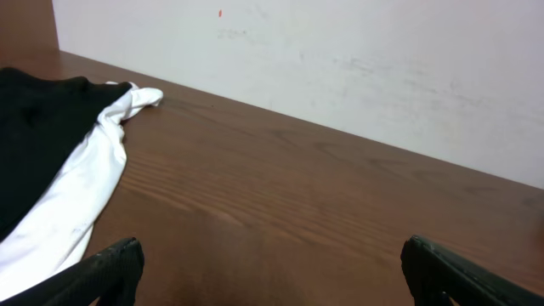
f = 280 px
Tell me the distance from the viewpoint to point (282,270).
11.2 inches or so.
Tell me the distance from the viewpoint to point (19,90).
16.0 inches or so.
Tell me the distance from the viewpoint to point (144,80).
23.5 inches or so.
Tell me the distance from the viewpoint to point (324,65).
22.3 inches or so.
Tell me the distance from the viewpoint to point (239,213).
13.3 inches or so.
